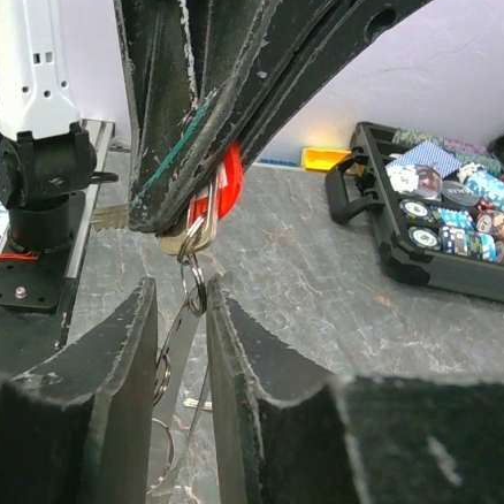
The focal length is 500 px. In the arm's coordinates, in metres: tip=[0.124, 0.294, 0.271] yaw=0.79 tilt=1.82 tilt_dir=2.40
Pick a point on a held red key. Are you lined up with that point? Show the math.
Held red key: at (228, 182)
Where the gripper would land if it went straight down: (181, 285)
Gap right in the image ≈ 0.007 m
Gap up in the image ≈ 0.001 m
Image right, in the arm's axes = (cos(yaw), sin(yaw)) = (cos(0.79), sin(0.79)) = (0.704, 0.710)
Image up, in the arm's axes = (-sin(yaw), cos(yaw)) = (-0.710, 0.704)
Move = gap right × image right + gap up × image up = 0.007 × (0.704, 0.710) + 0.001 × (-0.710, 0.704) = (0.004, 0.006) m
New position = tip + move = (0.124, 0.294) + (0.004, 0.006) = (0.128, 0.300) m
Distance to move = √(0.004² + 0.006²) = 0.007 m
Lined up (within 0.02 m)? 0.007 < 0.02, so yes
